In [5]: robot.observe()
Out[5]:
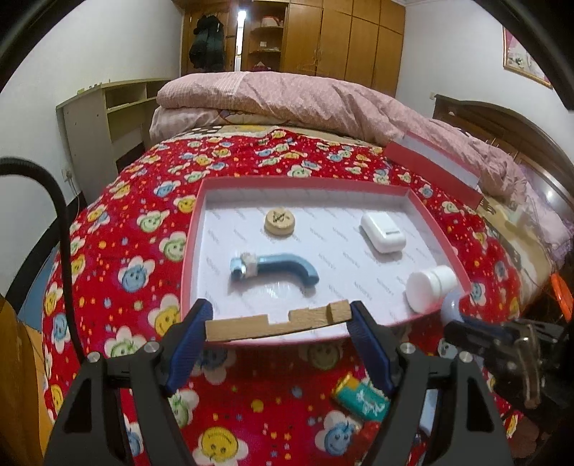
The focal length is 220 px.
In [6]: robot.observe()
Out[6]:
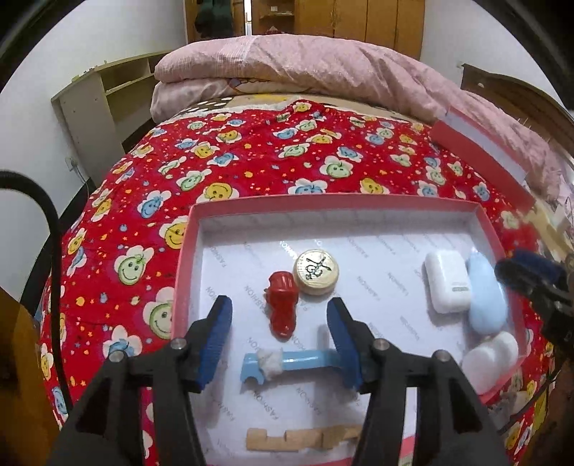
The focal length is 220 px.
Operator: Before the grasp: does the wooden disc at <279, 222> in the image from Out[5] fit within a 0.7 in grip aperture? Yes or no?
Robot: No
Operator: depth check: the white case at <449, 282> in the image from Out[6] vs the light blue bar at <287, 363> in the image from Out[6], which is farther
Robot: white case
